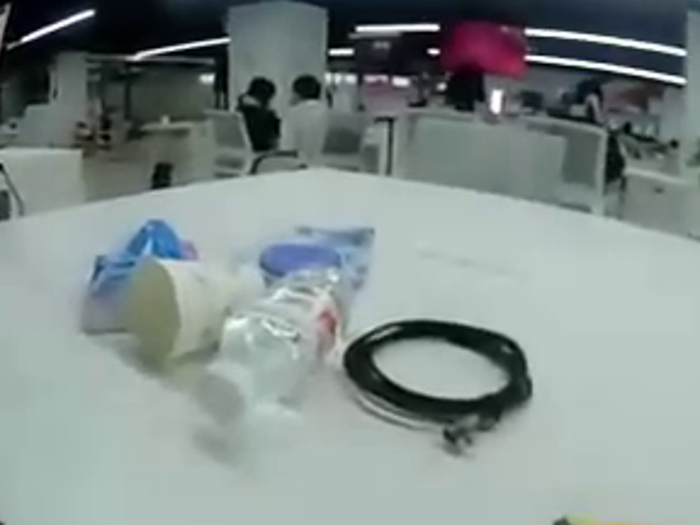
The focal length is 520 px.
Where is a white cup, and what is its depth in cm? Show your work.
Location: (181, 302)
Edges: (188, 353), (195, 263)
Apparent span = √((195 − 188)² + (353 − 263)²) = 90 px
Actual span ≈ 6.0 cm
Distance from the camera = focal length × actual span ÷ apparent span = 520 × 6.0 ÷ 90 = 34.7 cm
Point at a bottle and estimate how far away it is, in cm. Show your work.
Location: (278, 339)
Edges: (234, 311), (314, 371)
Apparent span = √((314 − 234)² + (371 − 311)²) = 100 px
Actual span ≈ 6.0 cm
Distance from the camera = focal length × actual span ÷ apparent span = 520 × 6.0 ÷ 100 = 31.2 cm
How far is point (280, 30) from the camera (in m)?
4.72
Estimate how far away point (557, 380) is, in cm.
33.1
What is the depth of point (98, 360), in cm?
35.6
